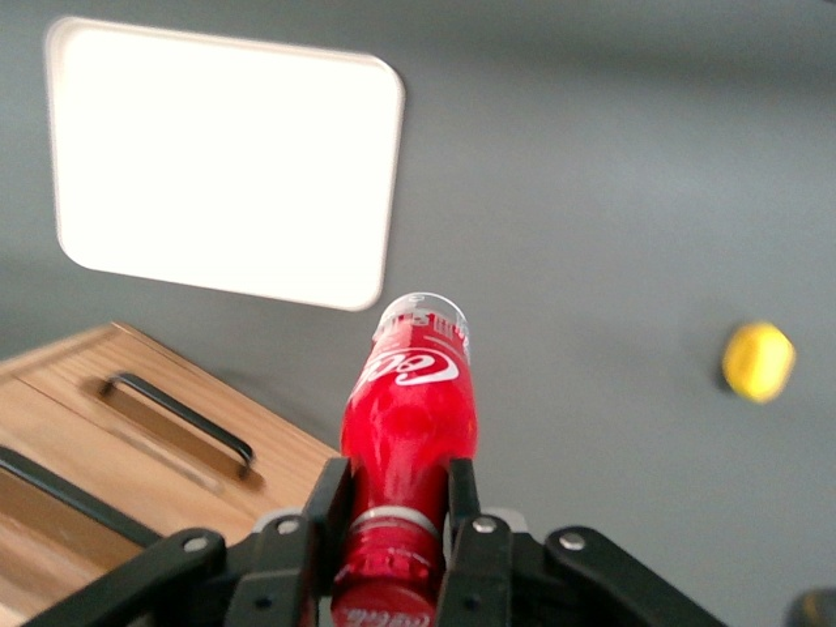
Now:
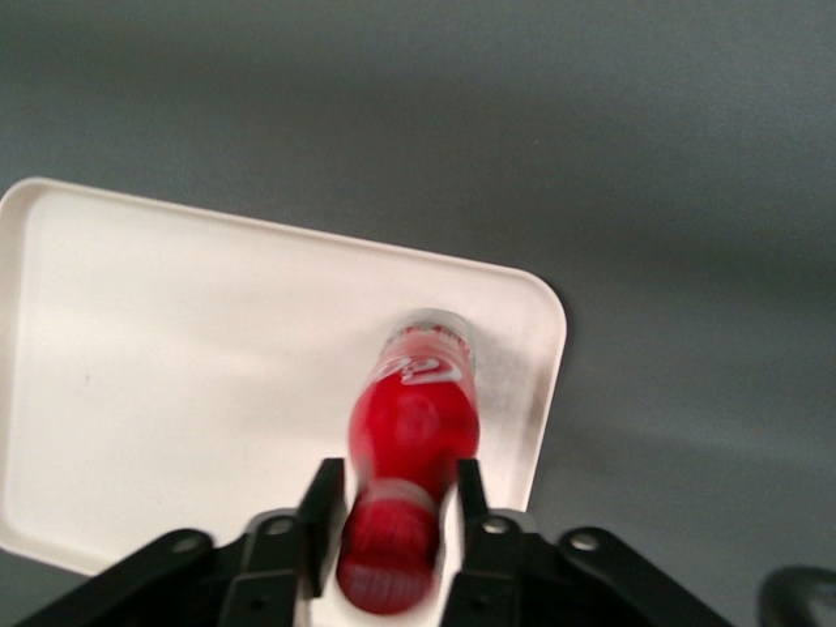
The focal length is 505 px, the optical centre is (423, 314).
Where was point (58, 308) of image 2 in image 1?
[100, 108]
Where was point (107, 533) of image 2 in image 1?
[147, 251]
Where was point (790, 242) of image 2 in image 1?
[521, 39]
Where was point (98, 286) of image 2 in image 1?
[125, 91]
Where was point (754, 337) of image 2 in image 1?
[506, 97]
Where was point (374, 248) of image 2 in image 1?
[292, 56]
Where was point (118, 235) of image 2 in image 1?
[134, 56]
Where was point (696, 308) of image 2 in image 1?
[474, 82]
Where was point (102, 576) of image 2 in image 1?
on the gripper
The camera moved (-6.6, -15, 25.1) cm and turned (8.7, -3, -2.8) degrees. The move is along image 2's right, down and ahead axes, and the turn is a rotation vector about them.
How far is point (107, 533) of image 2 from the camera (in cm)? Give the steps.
Match in image 1: (147, 251)
Lens distortion: small
Without the rotation = (147, 251) rotated by (-8.7, 3, 2.8) degrees = (184, 316)
Disparity in y = 316 - 533 = -217 px
Pixels from centre = 316 - 314 = 2 px
Depth = (focal length * move down - pixels from centre * move ahead) / disparity = (505 * (-15) - 2 * 25.1) / (-217) = (-7575 - 50.2) / (-217) = -7625.2 / (-217) = 35.1 cm
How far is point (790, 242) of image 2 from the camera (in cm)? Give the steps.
Match in image 1: (521, 39)
Lens distortion: small
Without the rotation = (521, 39) rotated by (-8.7, 3, 2.8) degrees = (552, 134)
Disparity in x = 552 - 790 = -238 px
Pixels from centre = 552 - 423 = 129 px
Depth = (focal length * move right - pixels from centre * move ahead) / disparity = (505 * (-6.6) - 129 * 25.1) / (-238) = (-3333 - 3237.9) / (-238) = -6570.9 / (-238) = 27.6 cm
